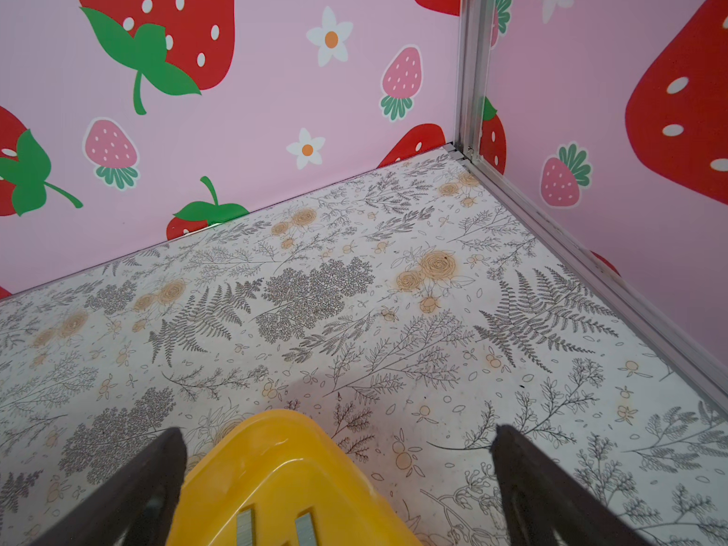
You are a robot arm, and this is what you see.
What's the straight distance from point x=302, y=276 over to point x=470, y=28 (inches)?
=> Straight line: 15.9 inches.
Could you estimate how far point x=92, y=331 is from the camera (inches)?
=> 15.8 inches, roughly.
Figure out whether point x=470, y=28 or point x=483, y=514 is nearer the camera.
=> Point x=483, y=514 is in front.
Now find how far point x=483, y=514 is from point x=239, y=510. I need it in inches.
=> Close to 7.3 inches.
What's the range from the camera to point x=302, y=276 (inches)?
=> Close to 16.1 inches.
